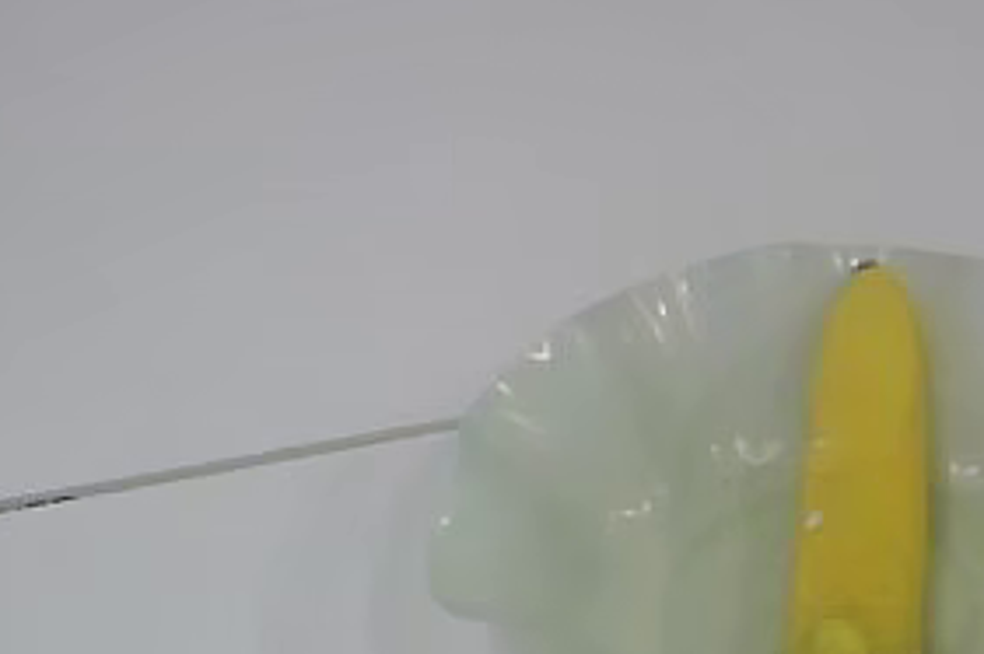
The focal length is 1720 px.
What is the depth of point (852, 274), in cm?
54.1
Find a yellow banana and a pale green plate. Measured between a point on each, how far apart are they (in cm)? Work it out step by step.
Yellow banana: pixel (863, 501), depth ≈ 48.8 cm
Pale green plate: pixel (621, 501), depth ≈ 54.3 cm
Gap across the image ≈ 6.4 cm
Depth gap = 54.3 - 48.8 = 5.5 cm
Distance = sqrt(gap across the image^2 + depth gap^2) = sqrt(6.4^2 + 5.5^2) = 8.4 cm
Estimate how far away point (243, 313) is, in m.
0.670
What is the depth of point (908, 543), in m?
0.482
